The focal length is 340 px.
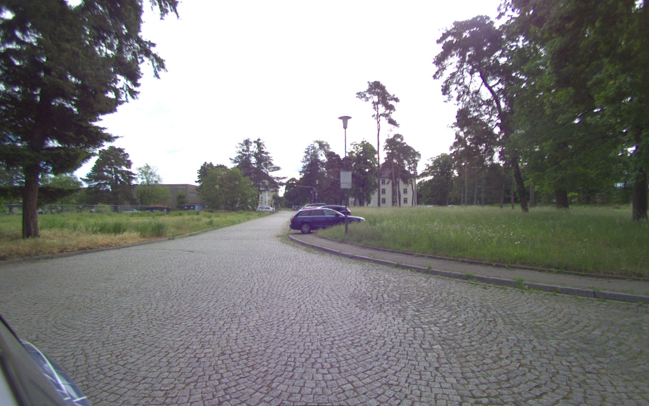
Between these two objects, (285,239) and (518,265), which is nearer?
(518,265)

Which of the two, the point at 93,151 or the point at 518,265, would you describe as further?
the point at 93,151

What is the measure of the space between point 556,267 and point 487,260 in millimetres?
1508

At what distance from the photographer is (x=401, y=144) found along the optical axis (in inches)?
3085

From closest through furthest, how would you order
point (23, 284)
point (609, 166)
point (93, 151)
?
point (23, 284) < point (93, 151) < point (609, 166)

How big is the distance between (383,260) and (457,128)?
66.6 meters

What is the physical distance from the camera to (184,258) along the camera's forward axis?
10584 mm

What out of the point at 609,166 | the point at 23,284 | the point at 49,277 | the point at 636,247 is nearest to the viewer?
the point at 23,284

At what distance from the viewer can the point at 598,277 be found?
6.98 meters

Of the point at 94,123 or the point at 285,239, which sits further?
the point at 285,239

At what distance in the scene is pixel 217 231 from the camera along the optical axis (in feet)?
83.8

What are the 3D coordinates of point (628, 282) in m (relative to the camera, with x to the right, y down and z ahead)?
(6.07, 1.54, 6.62)

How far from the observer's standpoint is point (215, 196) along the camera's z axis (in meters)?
71.6

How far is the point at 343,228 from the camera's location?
16344 millimetres

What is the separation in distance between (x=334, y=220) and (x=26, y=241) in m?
13.8

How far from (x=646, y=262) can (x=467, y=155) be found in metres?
65.4

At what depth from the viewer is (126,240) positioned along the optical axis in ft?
50.6

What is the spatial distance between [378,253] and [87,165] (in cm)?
1276

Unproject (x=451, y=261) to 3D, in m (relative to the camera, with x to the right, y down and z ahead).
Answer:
(3.63, 1.59, 9.32)

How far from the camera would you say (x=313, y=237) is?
17630mm

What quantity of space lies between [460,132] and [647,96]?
66.4m

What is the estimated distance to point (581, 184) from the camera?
3335cm

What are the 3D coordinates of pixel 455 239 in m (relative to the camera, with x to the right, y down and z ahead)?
(4.47, 1.20, 11.11)
